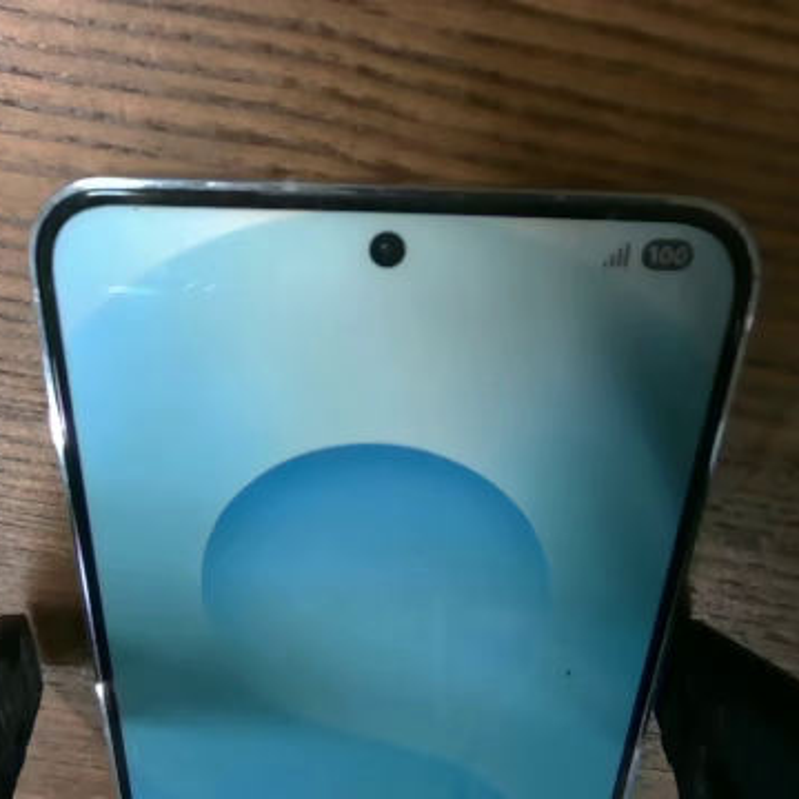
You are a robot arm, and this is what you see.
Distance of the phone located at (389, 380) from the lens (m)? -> 0.078 metres from the camera.
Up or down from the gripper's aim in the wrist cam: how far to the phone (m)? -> You need 0.040 metres up.
